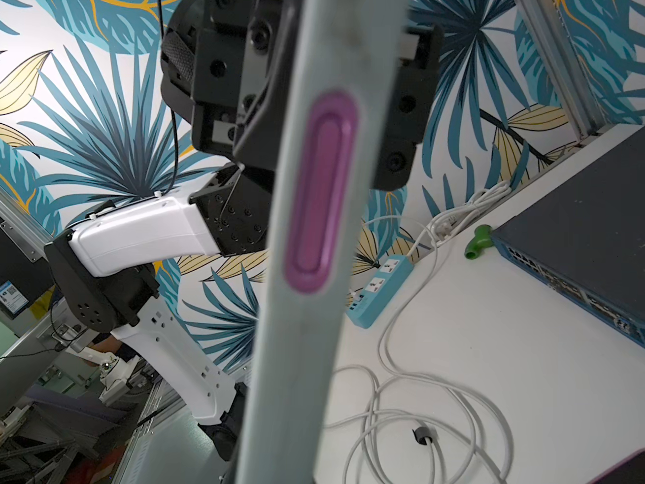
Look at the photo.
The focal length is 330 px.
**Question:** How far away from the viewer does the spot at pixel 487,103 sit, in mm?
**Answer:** 711 mm

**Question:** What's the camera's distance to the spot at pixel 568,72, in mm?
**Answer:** 686 mm

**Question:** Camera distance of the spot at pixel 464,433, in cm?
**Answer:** 41.6 cm

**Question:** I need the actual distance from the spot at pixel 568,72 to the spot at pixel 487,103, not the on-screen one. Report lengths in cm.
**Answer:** 12.8 cm

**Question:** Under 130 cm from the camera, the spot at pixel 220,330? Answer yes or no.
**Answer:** Yes

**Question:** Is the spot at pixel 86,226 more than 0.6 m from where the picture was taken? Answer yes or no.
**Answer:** No

